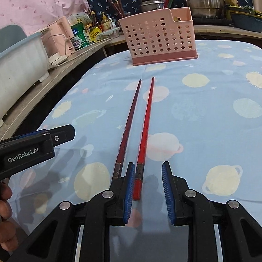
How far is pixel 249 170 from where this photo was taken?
103mm

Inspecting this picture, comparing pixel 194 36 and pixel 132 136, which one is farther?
pixel 194 36

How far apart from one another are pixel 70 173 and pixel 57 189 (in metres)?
0.032

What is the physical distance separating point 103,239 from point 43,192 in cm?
17.9

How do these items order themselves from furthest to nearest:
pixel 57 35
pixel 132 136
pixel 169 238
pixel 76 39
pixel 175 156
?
pixel 76 39
pixel 57 35
pixel 132 136
pixel 175 156
pixel 169 238

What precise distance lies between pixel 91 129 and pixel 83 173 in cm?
8.3

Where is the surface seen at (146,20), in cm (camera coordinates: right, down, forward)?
(2.9, -27.1, 27.4)

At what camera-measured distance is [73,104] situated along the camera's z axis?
328 millimetres

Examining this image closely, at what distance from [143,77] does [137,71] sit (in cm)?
4.5

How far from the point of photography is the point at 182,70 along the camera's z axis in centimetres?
27.7

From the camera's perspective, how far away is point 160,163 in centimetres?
15.0

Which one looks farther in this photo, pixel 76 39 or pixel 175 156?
pixel 76 39

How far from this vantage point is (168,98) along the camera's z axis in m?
0.223

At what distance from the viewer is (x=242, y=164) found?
11.1cm

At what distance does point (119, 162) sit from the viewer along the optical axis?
16.6 cm

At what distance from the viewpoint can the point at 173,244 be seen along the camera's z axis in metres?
0.088

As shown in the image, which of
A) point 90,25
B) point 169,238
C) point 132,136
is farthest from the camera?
point 90,25

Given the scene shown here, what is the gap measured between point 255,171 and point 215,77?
19.5cm

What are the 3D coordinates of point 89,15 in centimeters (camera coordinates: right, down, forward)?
(-44.6, -111.6, 101.3)

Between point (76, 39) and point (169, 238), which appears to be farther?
point (76, 39)

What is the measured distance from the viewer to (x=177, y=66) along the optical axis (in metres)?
0.296

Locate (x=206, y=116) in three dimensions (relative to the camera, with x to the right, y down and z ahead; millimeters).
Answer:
(100, -20, 172)

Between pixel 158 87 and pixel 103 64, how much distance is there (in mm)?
330
